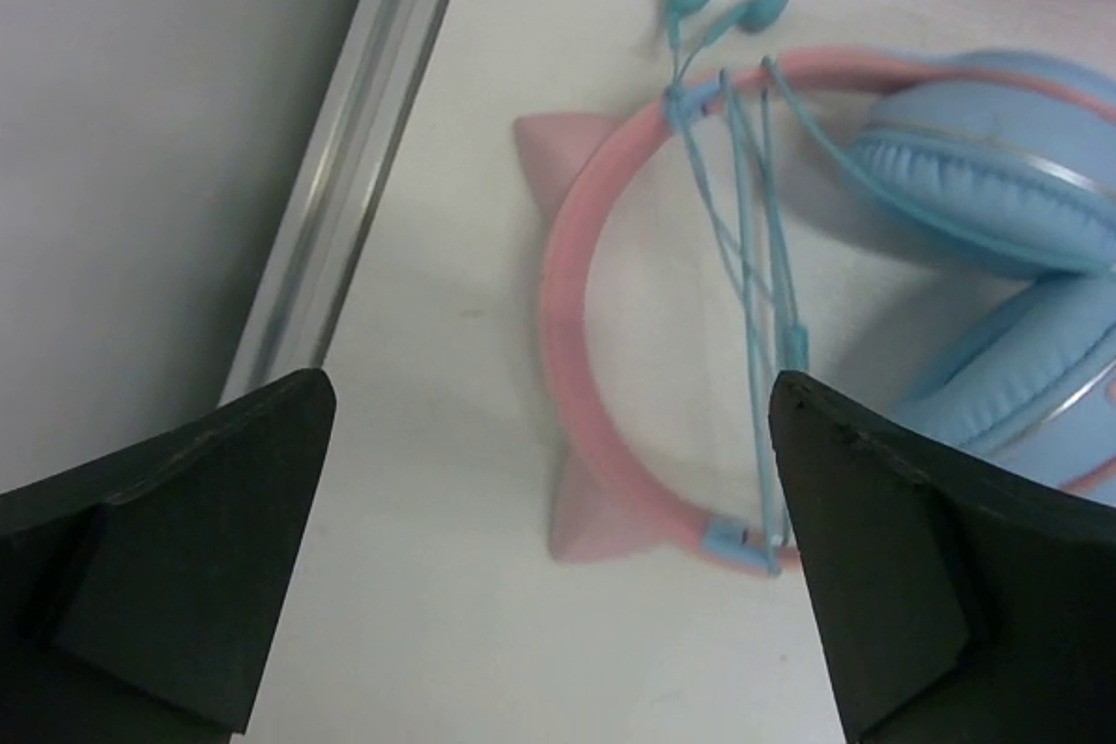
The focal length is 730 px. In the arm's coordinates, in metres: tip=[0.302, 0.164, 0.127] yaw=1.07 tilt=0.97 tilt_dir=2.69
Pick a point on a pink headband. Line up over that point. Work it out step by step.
Pink headband: at (580, 159)
Spot straight below the gripper: (590, 376)
Gap right in the image ≈ -0.003 m
Gap up in the image ≈ 0.085 m
Image right, in the arm's axes = (cos(yaw), sin(yaw)) = (cos(1.07), sin(1.07)) = (0.480, 0.877)
Image up, in the arm's axes = (-sin(yaw), cos(yaw)) = (-0.877, 0.480)
Move = gap right × image right + gap up × image up = -0.003 × (0.480, 0.877) + 0.085 × (-0.877, 0.480) = (-0.076, 0.038) m
New position = tip + move = (0.302, 0.164) + (-0.076, 0.038) = (0.226, 0.202) m
Length of the move = √((-0.076)² + 0.038²) = 0.085 m
Lined up before the move (within 0.02 m)? 0.085 ≥ 0.02, so no
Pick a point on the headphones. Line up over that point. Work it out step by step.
Headphones: at (1008, 154)
Spot straight below the gripper: (590, 376)
Gap right in the image ≈ 0.121 m
Gap up in the image ≈ 0.060 m
Image right, in the arm's axes = (cos(yaw), sin(yaw)) = (cos(1.07), sin(1.07)) = (0.480, 0.877)
Image up, in the arm's axes = (-sin(yaw), cos(yaw)) = (-0.877, 0.480)
Move = gap right × image right + gap up × image up = 0.121 × (0.480, 0.877) + 0.060 × (-0.877, 0.480) = (0.005, 0.135) m
New position = tip + move = (0.302, 0.164) + (0.005, 0.135) = (0.307, 0.299) m
Length of the move = √(0.005² + 0.135²) = 0.135 m
Lined up before the move (within 0.02 m)? 0.135 ≥ 0.02, so no
